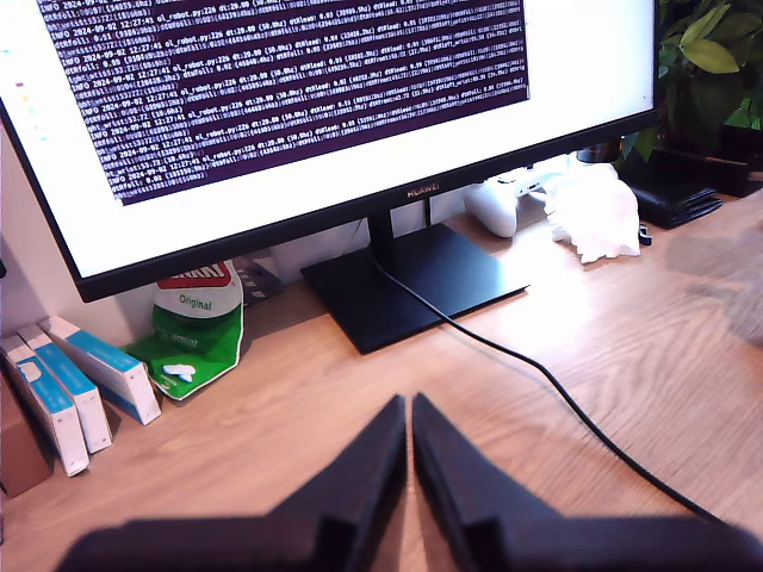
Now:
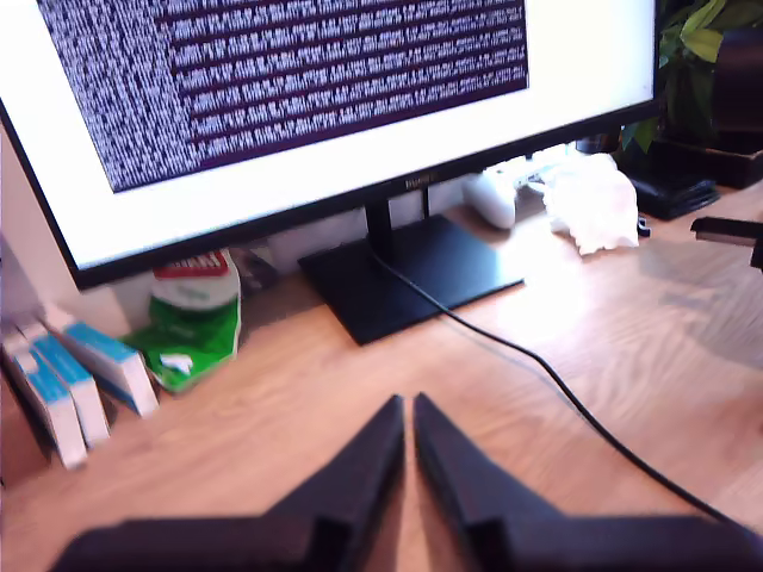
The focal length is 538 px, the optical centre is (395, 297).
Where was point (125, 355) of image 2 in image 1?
[128, 364]
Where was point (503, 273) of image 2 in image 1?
[505, 282]
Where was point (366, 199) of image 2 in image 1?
[368, 209]
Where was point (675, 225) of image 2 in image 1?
[677, 234]
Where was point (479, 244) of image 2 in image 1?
[481, 253]
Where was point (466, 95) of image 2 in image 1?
[467, 107]
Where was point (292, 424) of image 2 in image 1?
[295, 433]
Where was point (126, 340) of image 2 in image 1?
[129, 349]
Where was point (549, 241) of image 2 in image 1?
[550, 249]
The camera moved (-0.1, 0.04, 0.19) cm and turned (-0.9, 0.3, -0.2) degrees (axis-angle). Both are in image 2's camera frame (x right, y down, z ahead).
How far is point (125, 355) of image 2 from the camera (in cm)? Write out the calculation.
Same point in image 1: (128, 364)
Lens distortion: small
Without the rotation = (128, 364) rotated by (0.9, -0.3, 0.2) degrees = (125, 355)
Shift in x = 125 - 125 = 0 px, too small to triangulate
Depth by eye ≈ 41.8 cm
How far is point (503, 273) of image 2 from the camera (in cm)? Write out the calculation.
Same point in image 1: (505, 282)
Lens distortion: small
Without the rotation = (505, 282) rotated by (0.9, -0.3, 0.2) degrees = (502, 274)
Shift in x = 502 - 503 = -1 px, too small to triangulate
Depth by eye ≈ 54.1 cm
